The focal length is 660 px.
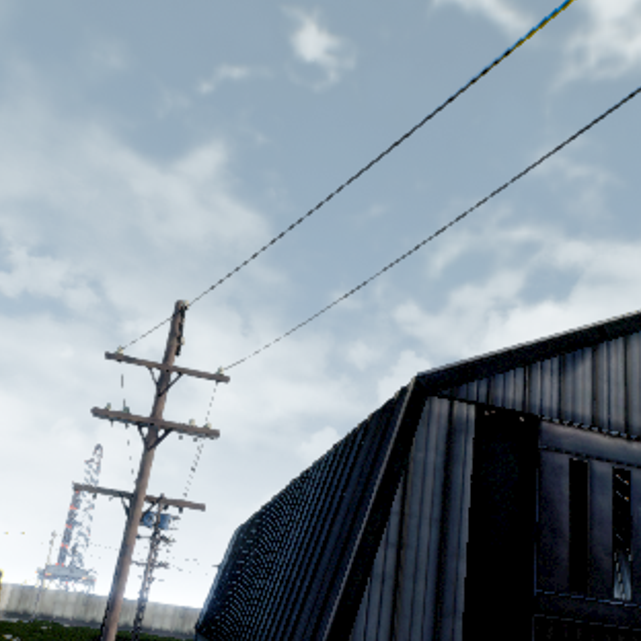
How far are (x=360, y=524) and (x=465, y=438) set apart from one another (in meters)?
4.35

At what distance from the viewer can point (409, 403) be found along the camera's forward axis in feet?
66.2

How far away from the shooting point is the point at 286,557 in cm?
2798

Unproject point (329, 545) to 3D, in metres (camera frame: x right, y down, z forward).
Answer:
(0.32, 7.60, 21.11)

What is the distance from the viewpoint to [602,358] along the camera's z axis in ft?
74.1

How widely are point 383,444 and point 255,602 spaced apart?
49.7 ft

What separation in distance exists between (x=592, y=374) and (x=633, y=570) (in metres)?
6.49

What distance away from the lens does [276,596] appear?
26.0 meters

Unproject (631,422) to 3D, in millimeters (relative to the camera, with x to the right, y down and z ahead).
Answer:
(10560, 3563, 21844)

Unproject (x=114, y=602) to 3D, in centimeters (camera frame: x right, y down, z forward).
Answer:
(-353, 488, 1075)

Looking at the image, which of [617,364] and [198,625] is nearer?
[617,364]

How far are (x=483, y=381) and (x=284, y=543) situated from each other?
1394cm

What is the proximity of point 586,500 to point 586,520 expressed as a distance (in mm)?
675

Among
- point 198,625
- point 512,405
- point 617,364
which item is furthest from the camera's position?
point 198,625

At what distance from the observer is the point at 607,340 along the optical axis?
74.7 feet

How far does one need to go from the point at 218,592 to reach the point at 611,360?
128 feet

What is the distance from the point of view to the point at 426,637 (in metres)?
17.4

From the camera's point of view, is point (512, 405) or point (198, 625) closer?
point (512, 405)

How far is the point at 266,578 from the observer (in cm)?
3019

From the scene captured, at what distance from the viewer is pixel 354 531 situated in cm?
1889

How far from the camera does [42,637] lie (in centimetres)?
4622

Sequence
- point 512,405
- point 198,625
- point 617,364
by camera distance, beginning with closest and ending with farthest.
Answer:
1. point 512,405
2. point 617,364
3. point 198,625
